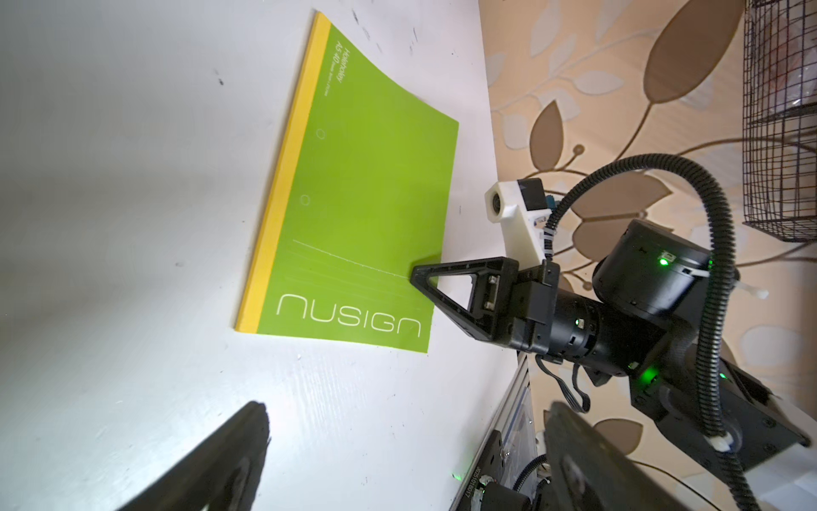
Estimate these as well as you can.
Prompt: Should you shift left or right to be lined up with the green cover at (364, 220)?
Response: left

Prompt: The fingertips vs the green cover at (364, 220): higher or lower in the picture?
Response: lower

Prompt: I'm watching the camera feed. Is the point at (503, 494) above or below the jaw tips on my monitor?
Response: below

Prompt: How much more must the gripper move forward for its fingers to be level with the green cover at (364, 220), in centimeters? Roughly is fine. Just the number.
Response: 16

